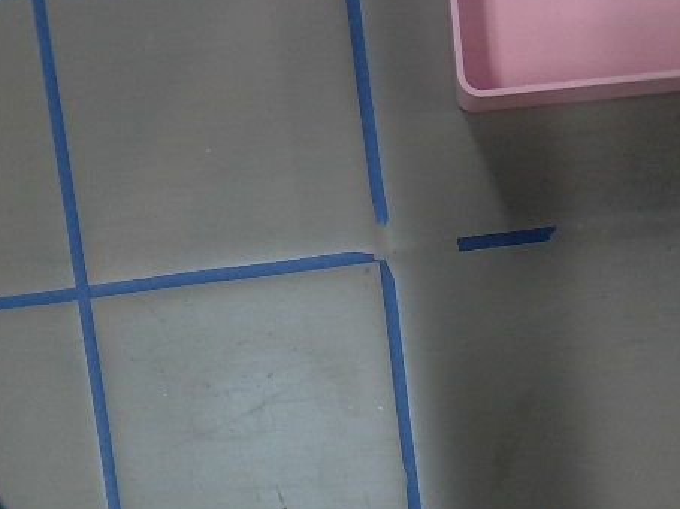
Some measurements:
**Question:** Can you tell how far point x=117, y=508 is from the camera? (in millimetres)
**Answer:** 553 mm

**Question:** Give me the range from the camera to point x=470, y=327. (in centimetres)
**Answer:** 52.9 cm

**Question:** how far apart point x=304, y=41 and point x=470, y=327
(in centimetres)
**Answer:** 25.2 cm

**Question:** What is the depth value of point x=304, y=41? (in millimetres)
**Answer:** 536 mm

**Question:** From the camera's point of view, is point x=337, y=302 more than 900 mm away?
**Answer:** nope

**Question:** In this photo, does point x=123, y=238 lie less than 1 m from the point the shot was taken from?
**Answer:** yep

